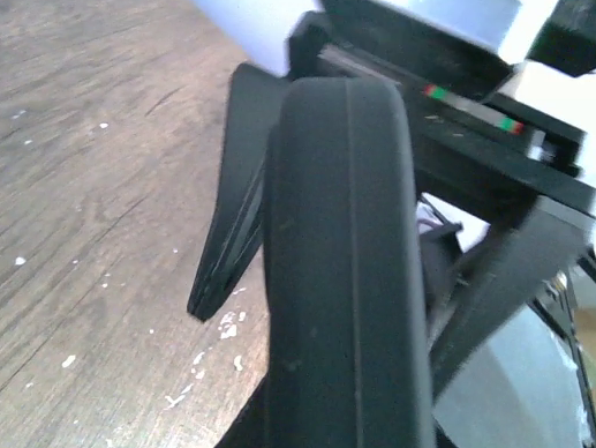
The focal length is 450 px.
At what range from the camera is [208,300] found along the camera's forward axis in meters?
0.141

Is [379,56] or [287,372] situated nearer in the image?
[287,372]

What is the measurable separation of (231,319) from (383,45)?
13.09 inches

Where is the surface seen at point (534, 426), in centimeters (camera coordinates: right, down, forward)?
(34.4, 29.5, 63.5)

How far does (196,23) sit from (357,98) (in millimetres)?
616

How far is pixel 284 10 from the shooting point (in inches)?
25.62

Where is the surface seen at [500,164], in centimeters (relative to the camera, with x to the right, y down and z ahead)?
(5.9, -1.7, 12.7)

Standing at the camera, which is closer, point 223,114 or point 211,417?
point 211,417

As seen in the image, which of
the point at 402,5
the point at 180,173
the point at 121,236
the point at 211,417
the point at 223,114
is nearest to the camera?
the point at 402,5

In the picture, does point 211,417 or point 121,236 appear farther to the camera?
point 121,236

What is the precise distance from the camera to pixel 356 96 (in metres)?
0.063

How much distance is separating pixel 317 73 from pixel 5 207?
28.7 cm

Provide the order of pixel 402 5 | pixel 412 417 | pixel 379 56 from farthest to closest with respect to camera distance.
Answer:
1. pixel 379 56
2. pixel 402 5
3. pixel 412 417

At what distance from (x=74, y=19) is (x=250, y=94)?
0.434 metres

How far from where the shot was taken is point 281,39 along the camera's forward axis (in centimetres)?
67.7

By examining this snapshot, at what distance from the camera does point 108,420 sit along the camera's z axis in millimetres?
310

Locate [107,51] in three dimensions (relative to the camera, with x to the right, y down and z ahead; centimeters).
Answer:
(-19.8, -18.0, 47.9)

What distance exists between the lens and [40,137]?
1.255 feet

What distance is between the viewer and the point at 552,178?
0.125m

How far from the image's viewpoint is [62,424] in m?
0.293

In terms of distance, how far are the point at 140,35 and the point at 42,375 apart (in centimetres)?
38.6

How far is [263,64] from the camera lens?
708mm

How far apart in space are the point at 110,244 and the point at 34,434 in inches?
5.65
